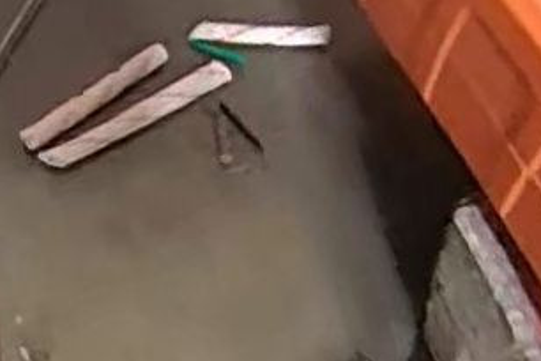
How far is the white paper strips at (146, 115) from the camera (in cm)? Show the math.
Endpoints: (46, 167), (229, 68)
Actual size: about 4.0 cm
Size in the image = sqrt((229 - 46)^2 + (167 - 68)^2) = 208 px
Focal length: about 1090 px
Distance from the camera = focal length * actual size / size in the image = 1090 * 4.0 / 208 = 21.0 cm
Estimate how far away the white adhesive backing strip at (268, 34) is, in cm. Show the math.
Endpoints: (189, 32), (330, 38)
Actual size: about 2.9 cm
Size in the image = sqrt((330 - 189)^2 + (38 - 32)^2) = 141 px
Distance from the camera = focal length * actual size / size in the image = 1090 * 2.9 / 141 = 22.4 cm
